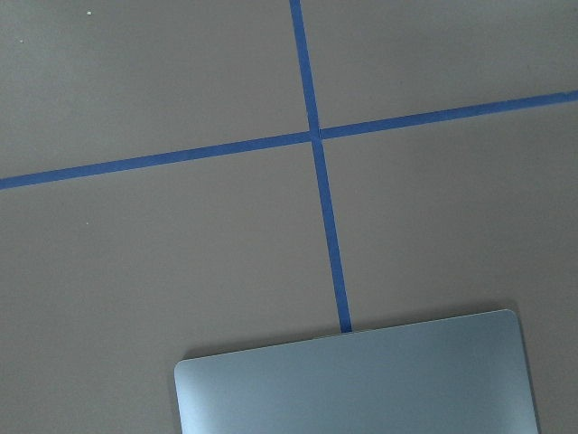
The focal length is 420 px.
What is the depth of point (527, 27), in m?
0.391
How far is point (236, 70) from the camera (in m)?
0.396
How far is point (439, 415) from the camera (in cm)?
36.7
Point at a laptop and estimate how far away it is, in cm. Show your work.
Position in the image: (450, 375)
Edge pixels: (174, 372), (527, 372)
Size in pixels = 527 − 174 = 353 px
True size ≈ 31.2 cm
Distance = focal length × true size / size in pixels = 420 × 31.2 / 353 = 37.1 cm
